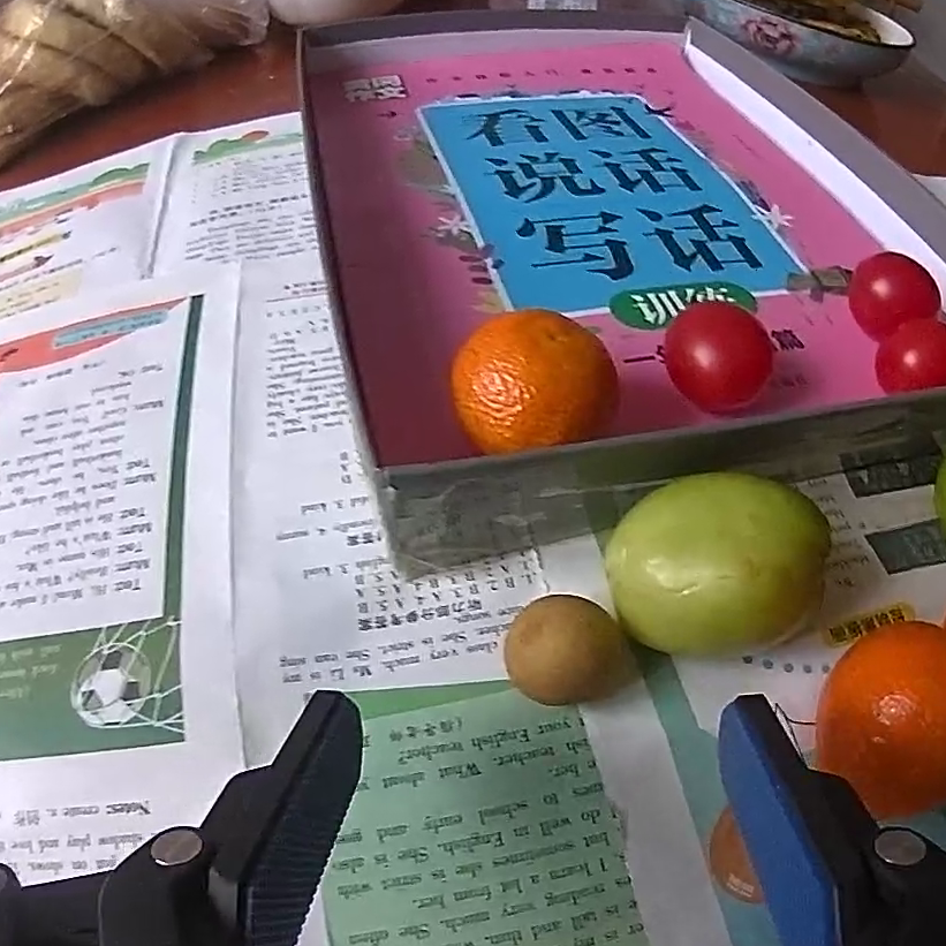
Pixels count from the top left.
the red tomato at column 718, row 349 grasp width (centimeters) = 2.9
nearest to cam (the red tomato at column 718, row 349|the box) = red tomato
